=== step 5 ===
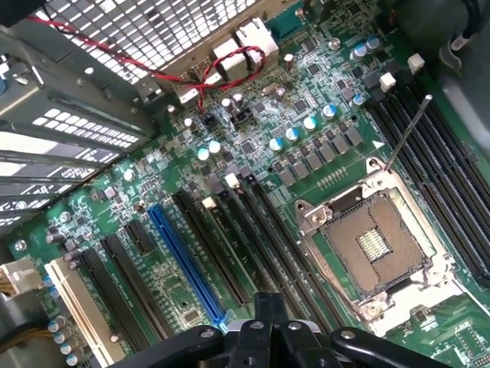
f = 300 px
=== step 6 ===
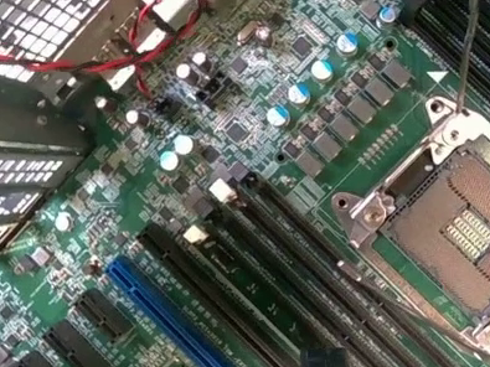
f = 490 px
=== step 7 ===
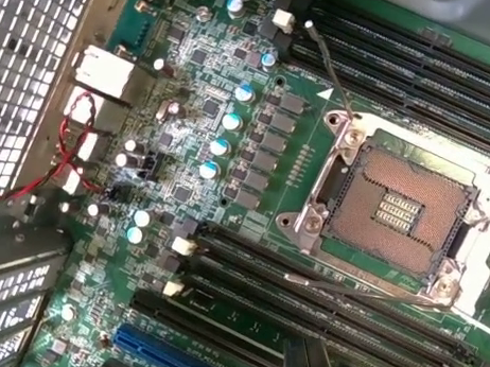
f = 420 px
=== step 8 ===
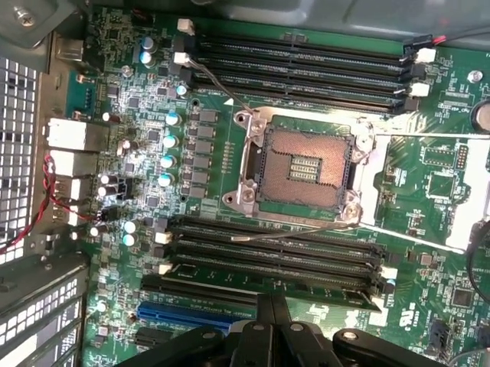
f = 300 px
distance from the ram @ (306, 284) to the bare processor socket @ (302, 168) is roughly 8.0 cm
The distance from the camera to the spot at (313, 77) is 19.7 cm.
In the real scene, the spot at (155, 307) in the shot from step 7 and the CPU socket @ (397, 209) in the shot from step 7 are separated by 12.9 cm, point to point.
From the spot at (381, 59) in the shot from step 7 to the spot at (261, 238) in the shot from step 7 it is 10.6 cm.
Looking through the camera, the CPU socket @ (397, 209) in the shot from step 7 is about 20.1 cm away.
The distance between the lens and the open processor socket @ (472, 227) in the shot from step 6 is 19.9 cm.
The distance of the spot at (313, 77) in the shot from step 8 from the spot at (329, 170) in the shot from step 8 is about 6.2 cm.
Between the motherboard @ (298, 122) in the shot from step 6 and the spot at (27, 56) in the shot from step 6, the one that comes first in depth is the spot at (27, 56) in the shot from step 6.
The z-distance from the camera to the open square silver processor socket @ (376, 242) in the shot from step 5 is 20.4 cm.
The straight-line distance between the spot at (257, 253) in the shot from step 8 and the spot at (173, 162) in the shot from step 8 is 8.6 cm.
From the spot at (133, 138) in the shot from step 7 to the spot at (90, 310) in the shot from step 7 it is 9.4 cm.
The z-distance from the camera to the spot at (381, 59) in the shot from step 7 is 20.2 cm.
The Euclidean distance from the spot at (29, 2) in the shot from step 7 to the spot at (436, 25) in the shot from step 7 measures 17.7 cm.
